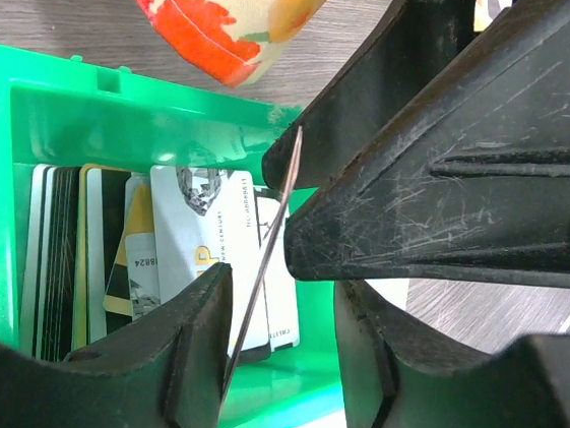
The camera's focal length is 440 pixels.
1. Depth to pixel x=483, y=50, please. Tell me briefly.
82 mm.
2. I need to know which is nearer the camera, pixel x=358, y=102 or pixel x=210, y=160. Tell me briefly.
Pixel x=358, y=102 is nearer.
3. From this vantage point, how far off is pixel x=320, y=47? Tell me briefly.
Its depth is about 319 mm.
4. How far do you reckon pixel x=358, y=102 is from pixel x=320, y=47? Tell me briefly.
approx 187 mm
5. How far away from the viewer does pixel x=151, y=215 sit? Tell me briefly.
Looks like 185 mm.
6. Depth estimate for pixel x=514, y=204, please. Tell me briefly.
It's about 91 mm away.
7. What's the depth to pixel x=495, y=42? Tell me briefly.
I'd say 80 mm.
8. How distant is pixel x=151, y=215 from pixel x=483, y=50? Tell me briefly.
approx 142 mm
